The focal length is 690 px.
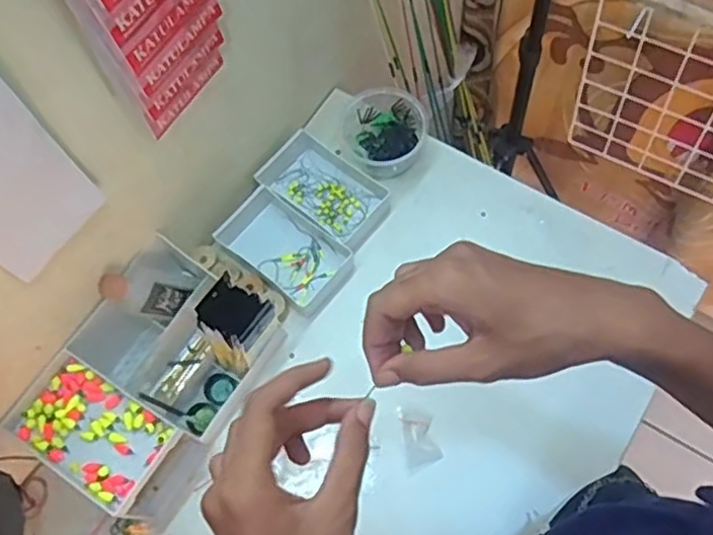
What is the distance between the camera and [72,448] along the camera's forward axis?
63.9 cm

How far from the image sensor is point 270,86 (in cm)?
75.8

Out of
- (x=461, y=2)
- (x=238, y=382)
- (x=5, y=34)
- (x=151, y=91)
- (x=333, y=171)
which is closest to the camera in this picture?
(x=5, y=34)

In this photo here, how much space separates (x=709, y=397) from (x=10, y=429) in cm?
59.3

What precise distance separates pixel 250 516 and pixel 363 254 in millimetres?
471

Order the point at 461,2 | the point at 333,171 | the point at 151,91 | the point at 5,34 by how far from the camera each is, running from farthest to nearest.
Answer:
1. the point at 461,2
2. the point at 333,171
3. the point at 151,91
4. the point at 5,34

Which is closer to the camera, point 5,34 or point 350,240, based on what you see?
point 5,34

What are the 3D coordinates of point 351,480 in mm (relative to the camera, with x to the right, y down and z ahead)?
(-2, 111, 359)

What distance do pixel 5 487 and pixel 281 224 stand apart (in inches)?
14.74

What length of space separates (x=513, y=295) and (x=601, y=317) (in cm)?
4.6

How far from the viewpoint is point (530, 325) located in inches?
13.50

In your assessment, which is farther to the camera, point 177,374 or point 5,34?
point 177,374

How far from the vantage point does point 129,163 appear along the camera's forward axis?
0.61 metres

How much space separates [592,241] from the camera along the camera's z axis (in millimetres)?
766

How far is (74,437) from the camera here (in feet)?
2.11

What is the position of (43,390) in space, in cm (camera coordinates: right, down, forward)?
(-29.6, 11.6, 66.4)

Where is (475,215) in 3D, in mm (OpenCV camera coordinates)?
(137, -60, 787)

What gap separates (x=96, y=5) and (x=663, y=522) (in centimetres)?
52.3

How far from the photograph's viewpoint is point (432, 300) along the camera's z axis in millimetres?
354

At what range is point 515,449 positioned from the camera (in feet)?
2.30

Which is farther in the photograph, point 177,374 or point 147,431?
point 177,374

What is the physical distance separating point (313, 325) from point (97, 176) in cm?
27.9

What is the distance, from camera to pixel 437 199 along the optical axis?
793 millimetres
